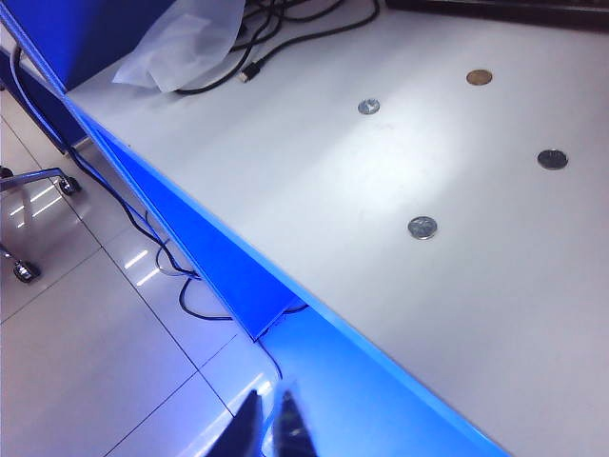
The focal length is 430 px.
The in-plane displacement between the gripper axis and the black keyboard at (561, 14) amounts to 9 in right and 2 in up.
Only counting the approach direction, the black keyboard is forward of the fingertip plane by 14 in.
